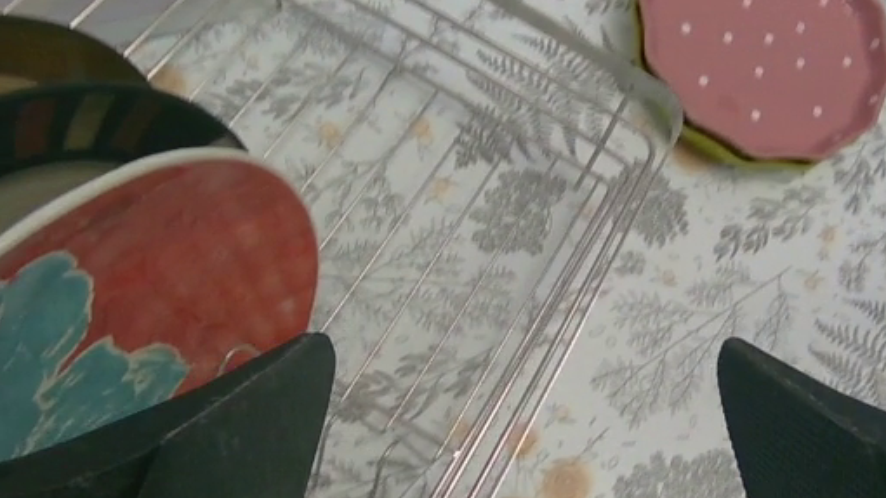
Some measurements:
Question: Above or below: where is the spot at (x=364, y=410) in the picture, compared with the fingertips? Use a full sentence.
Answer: The spot at (x=364, y=410) appears below the fingertips in the picture.

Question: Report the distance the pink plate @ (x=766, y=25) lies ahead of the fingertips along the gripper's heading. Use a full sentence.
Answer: The fingertips would draw level with the pink plate @ (x=766, y=25) after a forward move of 37.0 centimeters.

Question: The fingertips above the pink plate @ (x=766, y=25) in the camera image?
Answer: No.

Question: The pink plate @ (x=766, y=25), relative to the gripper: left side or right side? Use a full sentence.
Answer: Compared with the jaws, the pink plate @ (x=766, y=25) is off to the right.

